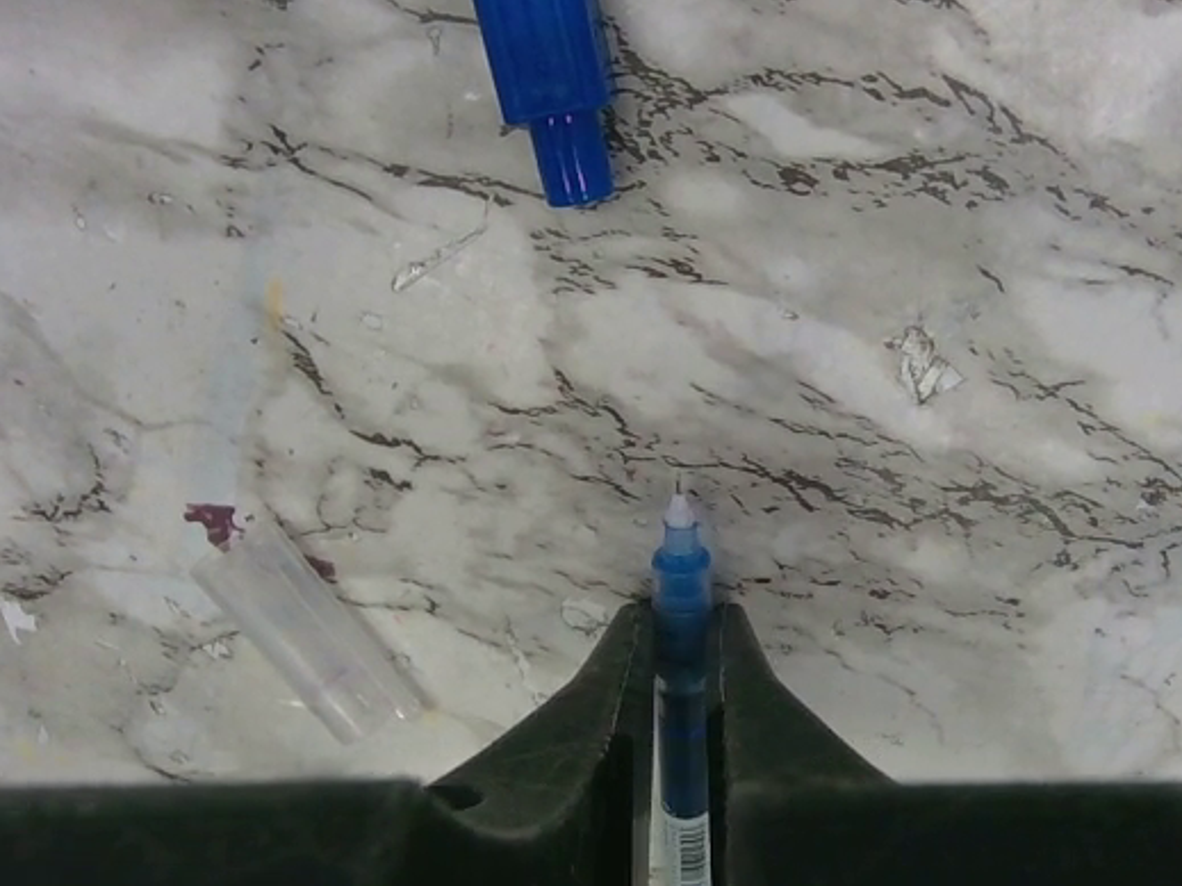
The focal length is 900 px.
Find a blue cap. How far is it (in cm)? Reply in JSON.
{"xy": [534, 1], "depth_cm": 9.9}
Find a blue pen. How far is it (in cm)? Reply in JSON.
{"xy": [682, 563], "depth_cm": 14.0}
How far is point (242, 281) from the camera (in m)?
0.127
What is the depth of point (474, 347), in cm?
13.0
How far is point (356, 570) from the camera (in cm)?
14.9
